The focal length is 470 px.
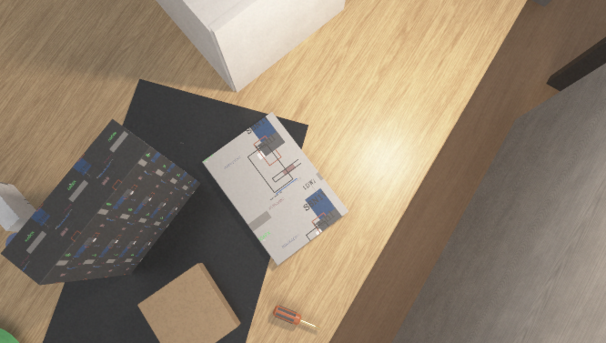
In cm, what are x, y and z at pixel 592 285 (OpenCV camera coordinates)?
(40.4, 15.8, 66.7)

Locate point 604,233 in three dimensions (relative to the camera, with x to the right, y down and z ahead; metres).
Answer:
(0.449, 0.092, 0.710)

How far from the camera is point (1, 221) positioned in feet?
2.38

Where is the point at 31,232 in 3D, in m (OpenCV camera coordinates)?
(-0.300, 0.067, 0.519)

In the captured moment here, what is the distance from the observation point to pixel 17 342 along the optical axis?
0.75 metres

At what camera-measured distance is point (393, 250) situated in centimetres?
146.5

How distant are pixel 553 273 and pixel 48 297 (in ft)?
2.73

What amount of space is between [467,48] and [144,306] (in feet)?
2.33

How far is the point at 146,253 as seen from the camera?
794 millimetres

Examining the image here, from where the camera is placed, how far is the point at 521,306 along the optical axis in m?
0.82

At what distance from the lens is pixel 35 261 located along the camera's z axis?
514mm

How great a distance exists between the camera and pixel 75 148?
826mm

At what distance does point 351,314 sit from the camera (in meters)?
1.43

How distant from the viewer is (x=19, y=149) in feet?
2.71
